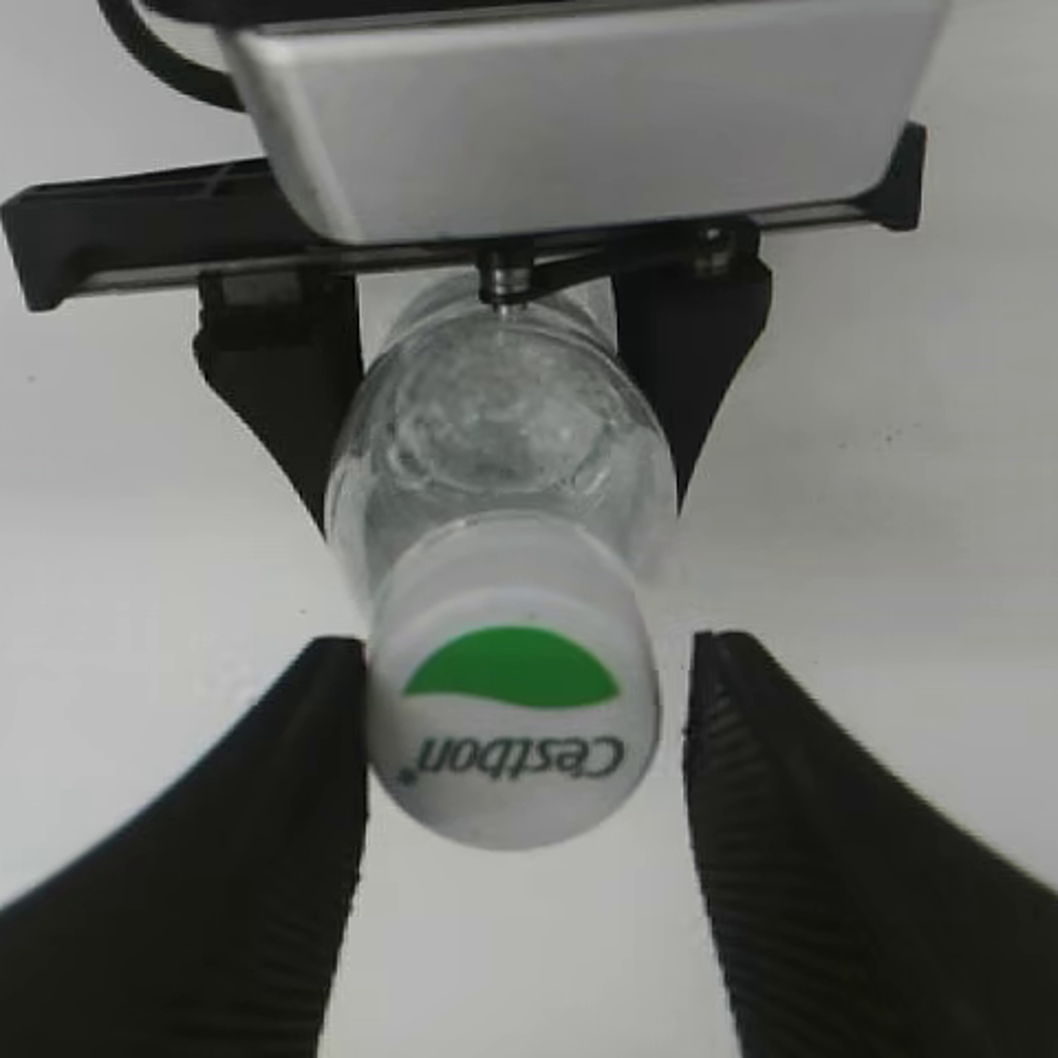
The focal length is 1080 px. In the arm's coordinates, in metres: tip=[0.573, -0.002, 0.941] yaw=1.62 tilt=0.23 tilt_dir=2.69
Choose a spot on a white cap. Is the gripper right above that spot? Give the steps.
White cap: pixel (512, 715)
Going straight down, the gripper lands at: (534, 716)
Gap right in the picture ≈ -0.004 m
Gap up in the picture ≈ 0.005 m
Picture right, in the arm's axes = (cos(yaw), sin(yaw)) = (cos(1.62), sin(1.62)) = (-0.049, 0.999)
Picture up, in the arm's axes = (-sin(yaw), cos(yaw)) = (-0.999, -0.049)
Move = gap right × picture right + gap up × picture up = -0.004 × (-0.049, 0.999) + 0.005 × (-0.999, -0.049) = (-0.005, -0.004) m
Target = tip + move = (0.573, -0.002) + (-0.005, -0.004) = (0.568, -0.006) m
Length of the move = √((-0.005)² + (-0.004)²) = 0.006 m
Lined up (within 0.02 m)? 0.006 < 0.02, so yes
